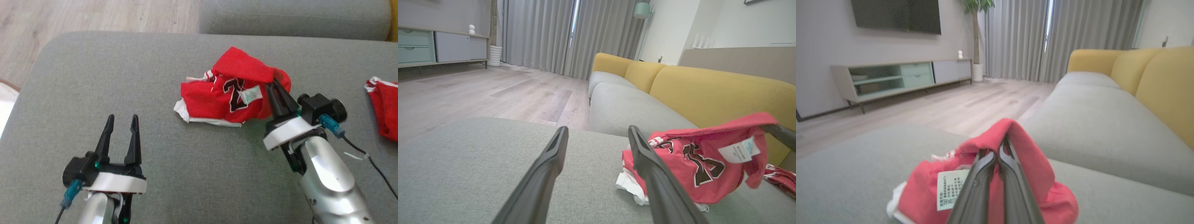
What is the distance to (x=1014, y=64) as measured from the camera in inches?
141.23

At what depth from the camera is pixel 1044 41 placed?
3.142 meters

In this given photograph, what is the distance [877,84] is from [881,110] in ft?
1.347

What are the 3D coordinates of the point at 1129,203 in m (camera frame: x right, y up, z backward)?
(0.221, -0.131, -0.244)

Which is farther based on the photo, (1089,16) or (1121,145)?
(1089,16)

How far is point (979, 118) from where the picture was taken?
152.6cm

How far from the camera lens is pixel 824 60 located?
1439 mm

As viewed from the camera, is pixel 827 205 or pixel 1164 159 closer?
pixel 827 205

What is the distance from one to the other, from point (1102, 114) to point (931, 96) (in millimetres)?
2165

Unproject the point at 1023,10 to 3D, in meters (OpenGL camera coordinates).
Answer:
(0.580, 2.358, -3.103)

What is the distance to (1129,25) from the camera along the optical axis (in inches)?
96.74

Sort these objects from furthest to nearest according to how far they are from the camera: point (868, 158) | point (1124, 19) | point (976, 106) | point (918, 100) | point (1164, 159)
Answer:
point (1124, 19) → point (918, 100) → point (976, 106) → point (1164, 159) → point (868, 158)

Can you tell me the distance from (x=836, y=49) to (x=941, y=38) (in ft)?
4.970

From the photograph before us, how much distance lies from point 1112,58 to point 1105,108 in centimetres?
189.9

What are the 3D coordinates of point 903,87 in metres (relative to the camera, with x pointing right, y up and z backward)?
(-1.160, 0.471, -1.927)

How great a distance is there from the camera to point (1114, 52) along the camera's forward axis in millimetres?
2044

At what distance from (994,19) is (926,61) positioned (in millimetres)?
2204

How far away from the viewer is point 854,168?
0.316m

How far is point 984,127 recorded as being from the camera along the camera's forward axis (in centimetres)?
135.3

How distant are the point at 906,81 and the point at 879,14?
2.547 ft

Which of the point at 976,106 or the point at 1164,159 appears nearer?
the point at 1164,159

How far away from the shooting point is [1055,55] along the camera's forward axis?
10.299 ft

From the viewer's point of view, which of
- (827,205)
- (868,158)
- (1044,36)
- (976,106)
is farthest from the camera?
(1044,36)
